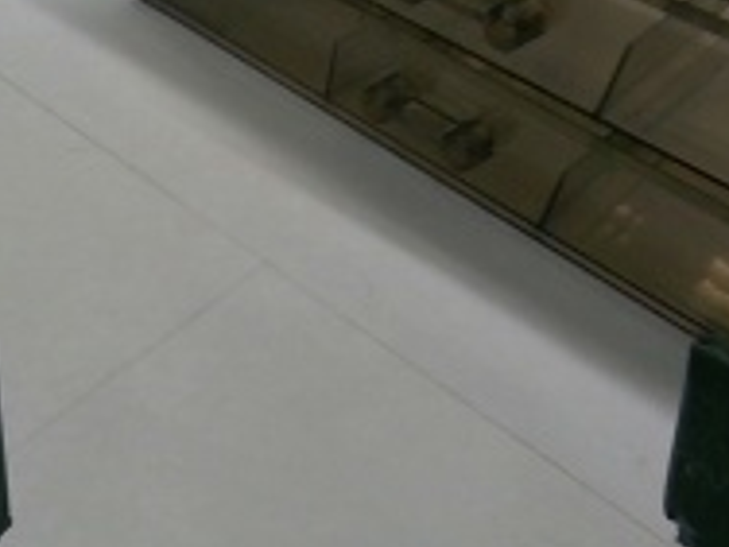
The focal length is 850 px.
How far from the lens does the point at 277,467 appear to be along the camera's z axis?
16.2cm

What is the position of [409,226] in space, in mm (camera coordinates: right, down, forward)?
(11, -11, 218)

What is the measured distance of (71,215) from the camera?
20.0 cm

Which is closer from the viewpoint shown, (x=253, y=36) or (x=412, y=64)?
(x=412, y=64)

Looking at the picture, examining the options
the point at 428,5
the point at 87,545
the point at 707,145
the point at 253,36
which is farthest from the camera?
the point at 253,36

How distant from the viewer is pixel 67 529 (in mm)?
145

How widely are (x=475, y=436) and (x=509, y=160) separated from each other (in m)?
0.074

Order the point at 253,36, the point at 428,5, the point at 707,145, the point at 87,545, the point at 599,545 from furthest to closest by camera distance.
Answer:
the point at 253,36
the point at 428,5
the point at 707,145
the point at 599,545
the point at 87,545

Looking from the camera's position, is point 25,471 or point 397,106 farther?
point 397,106

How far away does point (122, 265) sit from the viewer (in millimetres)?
192

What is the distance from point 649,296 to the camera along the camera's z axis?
21.4 centimetres

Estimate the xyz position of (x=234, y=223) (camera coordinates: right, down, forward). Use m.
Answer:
(-0.033, -0.012, 0.208)

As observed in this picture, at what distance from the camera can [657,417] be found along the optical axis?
189 millimetres

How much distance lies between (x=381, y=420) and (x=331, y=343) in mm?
22

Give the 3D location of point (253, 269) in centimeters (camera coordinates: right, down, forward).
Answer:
(-2.6, -0.1, 19.8)

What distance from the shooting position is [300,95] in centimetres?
24.9

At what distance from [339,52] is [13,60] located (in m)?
0.096

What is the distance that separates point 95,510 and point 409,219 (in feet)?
0.360

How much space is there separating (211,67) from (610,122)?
0.388 ft

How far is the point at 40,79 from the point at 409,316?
128mm

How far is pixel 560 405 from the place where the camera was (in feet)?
0.611

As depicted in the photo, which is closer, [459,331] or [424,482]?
[424,482]

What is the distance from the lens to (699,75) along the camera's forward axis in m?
0.180
